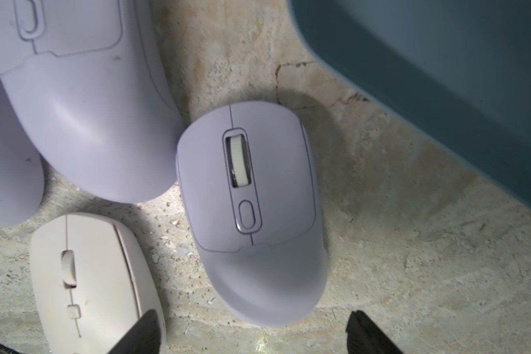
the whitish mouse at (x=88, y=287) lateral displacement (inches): 3.1 to the left
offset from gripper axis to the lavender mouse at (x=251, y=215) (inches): 0.0 to the right, 1.1 up
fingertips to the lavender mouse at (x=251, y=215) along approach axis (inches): 1.0
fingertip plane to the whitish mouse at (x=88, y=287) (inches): 1.1
